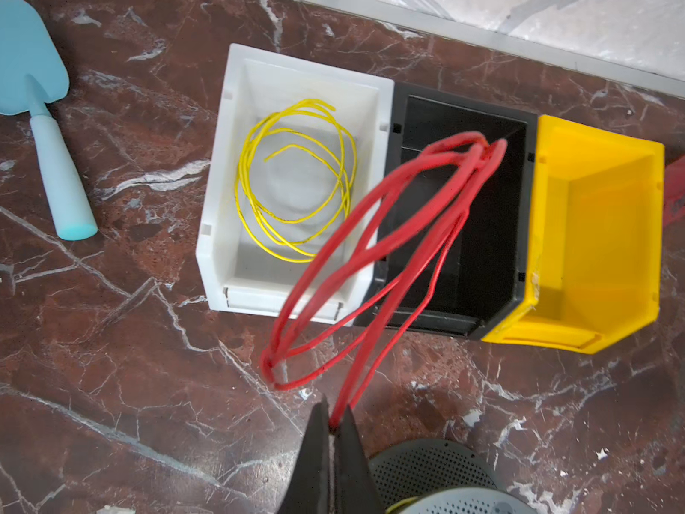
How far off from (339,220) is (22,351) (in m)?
0.295

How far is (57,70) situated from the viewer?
23.8cm

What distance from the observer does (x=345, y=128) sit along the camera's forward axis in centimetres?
25.0

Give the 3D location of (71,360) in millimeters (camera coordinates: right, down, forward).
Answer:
(-237, 84, 243)

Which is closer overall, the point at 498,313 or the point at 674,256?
the point at 498,313

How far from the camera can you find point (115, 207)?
25.3cm

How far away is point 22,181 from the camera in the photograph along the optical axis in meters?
0.242

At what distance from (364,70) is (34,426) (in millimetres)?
428

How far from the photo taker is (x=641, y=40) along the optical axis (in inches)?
13.48

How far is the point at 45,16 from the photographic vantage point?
0.820ft

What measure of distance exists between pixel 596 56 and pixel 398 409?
46.1 cm

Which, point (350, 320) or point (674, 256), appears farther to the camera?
point (674, 256)

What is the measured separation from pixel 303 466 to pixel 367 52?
338 mm

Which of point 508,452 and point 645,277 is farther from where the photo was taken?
point 508,452

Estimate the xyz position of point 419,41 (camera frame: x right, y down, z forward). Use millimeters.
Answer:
(82, -215, 310)

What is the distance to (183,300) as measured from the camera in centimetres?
26.0

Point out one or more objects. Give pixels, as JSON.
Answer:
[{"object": "shiny plastic-coated red cable", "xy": [367, 202]}]

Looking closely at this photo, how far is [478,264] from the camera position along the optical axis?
27.1 centimetres
